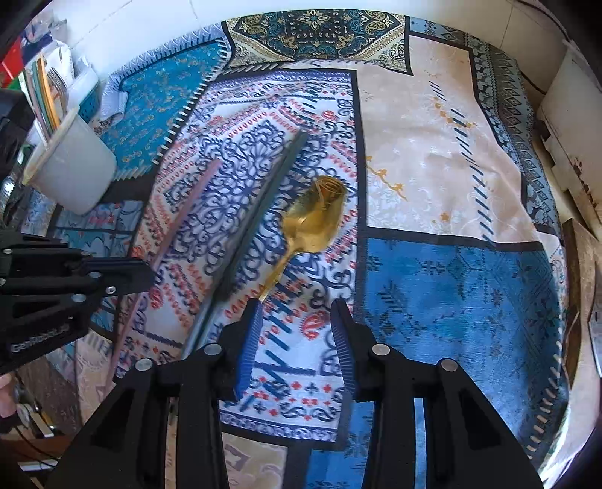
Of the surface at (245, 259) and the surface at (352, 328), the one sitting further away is the surface at (245, 259).
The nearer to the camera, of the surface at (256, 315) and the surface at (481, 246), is the surface at (256, 315).
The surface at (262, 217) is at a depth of 5.8 in.
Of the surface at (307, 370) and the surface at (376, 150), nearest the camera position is the surface at (307, 370).
